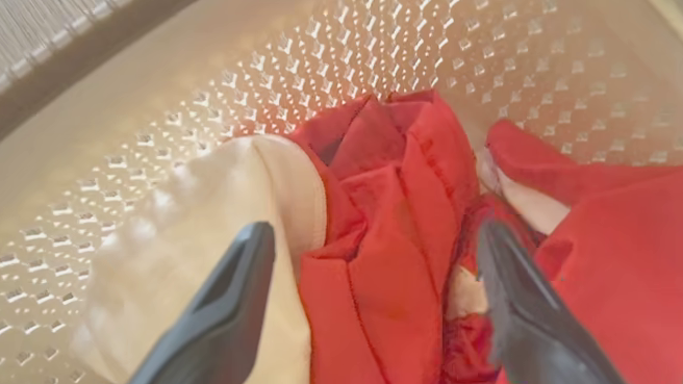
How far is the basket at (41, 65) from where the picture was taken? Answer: About 14.2 centimetres.
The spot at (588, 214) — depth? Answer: That's 19.7 centimetres.
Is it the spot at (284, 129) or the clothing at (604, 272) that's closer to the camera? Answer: That's the clothing at (604, 272).
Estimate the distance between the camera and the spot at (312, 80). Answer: Somewhere near 20.9 centimetres.
